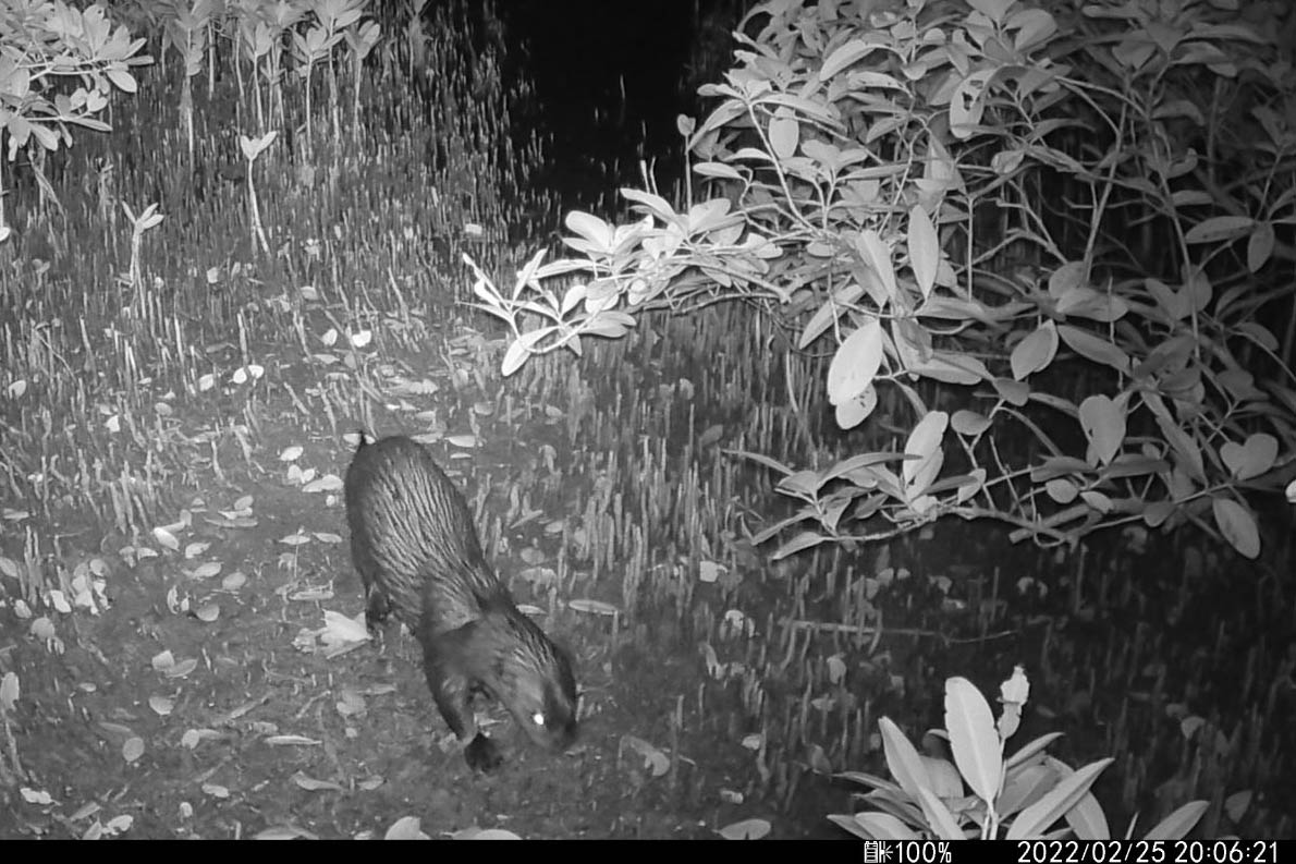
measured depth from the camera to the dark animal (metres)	2.58
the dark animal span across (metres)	0.19
